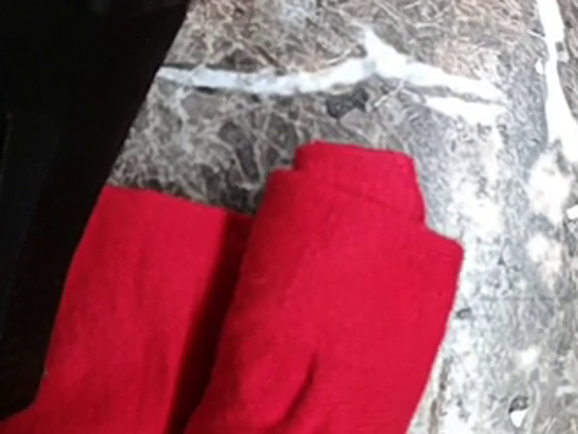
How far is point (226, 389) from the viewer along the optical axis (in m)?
0.081

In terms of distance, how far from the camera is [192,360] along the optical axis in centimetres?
9.6

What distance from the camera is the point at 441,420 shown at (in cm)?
10.6

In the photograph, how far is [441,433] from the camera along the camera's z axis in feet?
0.348

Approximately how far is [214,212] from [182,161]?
1.2 cm

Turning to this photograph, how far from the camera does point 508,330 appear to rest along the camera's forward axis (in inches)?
4.34

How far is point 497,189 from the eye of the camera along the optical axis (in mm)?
114

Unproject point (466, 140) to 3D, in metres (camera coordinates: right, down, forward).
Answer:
(0.035, -0.015, 0.115)

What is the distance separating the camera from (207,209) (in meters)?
0.104

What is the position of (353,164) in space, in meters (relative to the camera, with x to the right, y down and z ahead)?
(0.010, -0.008, 0.098)

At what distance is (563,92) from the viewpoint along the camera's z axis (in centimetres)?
11.9

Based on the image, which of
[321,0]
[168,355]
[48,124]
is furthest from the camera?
[321,0]

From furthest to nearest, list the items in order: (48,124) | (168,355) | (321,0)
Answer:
(321,0)
(168,355)
(48,124)

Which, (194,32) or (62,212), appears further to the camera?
(194,32)

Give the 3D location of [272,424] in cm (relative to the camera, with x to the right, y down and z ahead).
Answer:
(-0.2, 2.8, 7.9)

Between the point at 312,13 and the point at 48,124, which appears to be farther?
the point at 312,13

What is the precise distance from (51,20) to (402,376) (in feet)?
0.227

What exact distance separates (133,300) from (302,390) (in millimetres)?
33

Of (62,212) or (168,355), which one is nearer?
(62,212)

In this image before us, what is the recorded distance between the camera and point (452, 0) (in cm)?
11.9

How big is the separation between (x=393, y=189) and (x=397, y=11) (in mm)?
42

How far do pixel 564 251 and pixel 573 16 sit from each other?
5.3cm

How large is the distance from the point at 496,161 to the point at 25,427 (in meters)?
0.099
